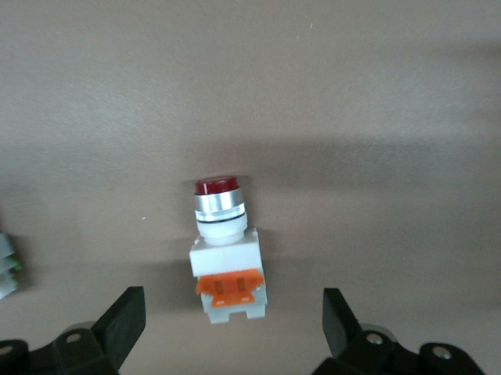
measured depth of the red button seen at (x=227, y=250): 0.16 m
